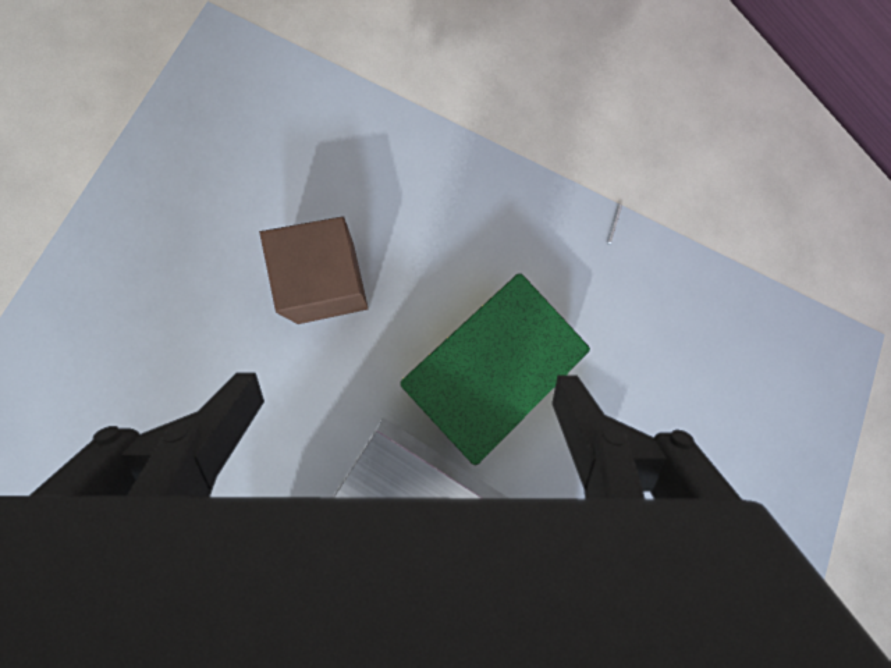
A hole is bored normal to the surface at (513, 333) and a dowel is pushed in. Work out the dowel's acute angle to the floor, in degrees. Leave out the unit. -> 90
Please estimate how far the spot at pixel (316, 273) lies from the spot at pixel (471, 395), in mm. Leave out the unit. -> 108
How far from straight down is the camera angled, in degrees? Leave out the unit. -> 10
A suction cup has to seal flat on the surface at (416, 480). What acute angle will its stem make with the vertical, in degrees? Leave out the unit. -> 0
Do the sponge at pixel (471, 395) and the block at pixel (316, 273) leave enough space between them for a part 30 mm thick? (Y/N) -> Y
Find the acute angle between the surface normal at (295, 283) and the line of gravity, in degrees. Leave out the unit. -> 0
